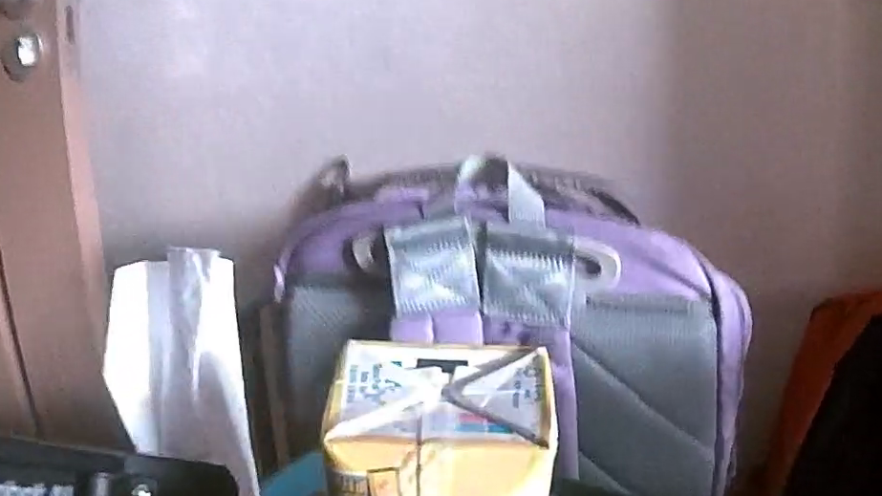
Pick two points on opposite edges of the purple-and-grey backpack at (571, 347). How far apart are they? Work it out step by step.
True span ≈ 30.2 cm
Edge pixels: (276, 270), (740, 392)
Span in the image = √((740 - 276)² + (392 - 270)²) = 480 px
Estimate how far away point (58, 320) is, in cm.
70.0
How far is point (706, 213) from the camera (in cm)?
53.1
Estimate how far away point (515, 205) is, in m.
0.38
